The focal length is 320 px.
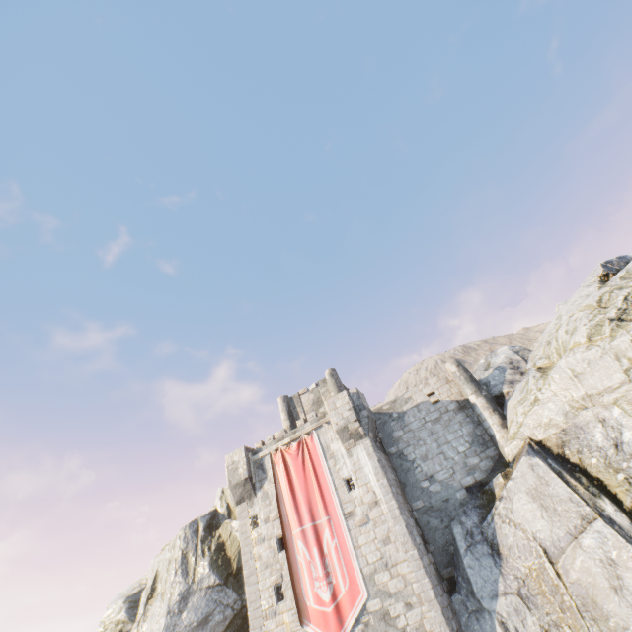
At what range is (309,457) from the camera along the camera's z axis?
1794cm

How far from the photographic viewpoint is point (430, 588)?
1294 centimetres

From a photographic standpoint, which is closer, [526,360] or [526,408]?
[526,408]

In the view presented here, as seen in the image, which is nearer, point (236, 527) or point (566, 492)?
point (566, 492)

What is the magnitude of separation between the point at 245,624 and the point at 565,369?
68.5 feet

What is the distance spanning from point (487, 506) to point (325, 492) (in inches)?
314

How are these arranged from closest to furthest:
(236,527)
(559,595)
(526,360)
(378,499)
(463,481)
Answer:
(559,595)
(378,499)
(463,481)
(526,360)
(236,527)

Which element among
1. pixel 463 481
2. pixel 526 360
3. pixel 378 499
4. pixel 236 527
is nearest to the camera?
pixel 378 499

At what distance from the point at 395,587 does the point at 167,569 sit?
15.4 m

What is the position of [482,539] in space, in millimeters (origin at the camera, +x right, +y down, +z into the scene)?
(7660, 10296, 14547)

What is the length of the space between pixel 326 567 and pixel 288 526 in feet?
8.88

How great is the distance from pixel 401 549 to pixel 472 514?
429cm

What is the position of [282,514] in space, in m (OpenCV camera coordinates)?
(-1.79, 10.76, 17.09)

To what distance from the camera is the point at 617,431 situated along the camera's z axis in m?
12.3

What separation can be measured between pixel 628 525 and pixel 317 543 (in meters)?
12.2

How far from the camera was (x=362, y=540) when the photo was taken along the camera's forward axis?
48.9 ft

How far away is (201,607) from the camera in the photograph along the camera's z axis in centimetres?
1731

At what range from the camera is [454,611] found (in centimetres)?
1396

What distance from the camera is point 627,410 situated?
12367 mm

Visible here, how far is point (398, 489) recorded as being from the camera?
16.9 metres

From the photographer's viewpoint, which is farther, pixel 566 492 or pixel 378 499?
pixel 378 499

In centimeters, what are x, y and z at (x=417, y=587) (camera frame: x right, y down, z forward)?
(422, 1130, 1317)

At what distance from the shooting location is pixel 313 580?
1477cm
